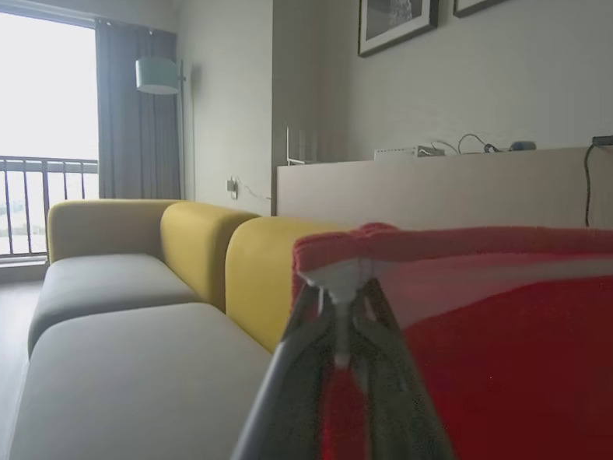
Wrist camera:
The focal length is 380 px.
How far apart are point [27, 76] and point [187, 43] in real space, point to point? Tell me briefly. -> A string stretched from point [27, 76] to point [187, 43] would measure 1.30 metres.
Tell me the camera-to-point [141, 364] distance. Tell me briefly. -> The distance from the camera to point [141, 364] is 0.92 metres.
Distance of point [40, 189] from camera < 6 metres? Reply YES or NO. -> YES
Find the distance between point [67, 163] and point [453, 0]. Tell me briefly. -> Straight-line distance, point [67, 163] to point [453, 0]: 3.27 metres.
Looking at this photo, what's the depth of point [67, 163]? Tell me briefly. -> Point [67, 163] sits 3.34 metres from the camera.
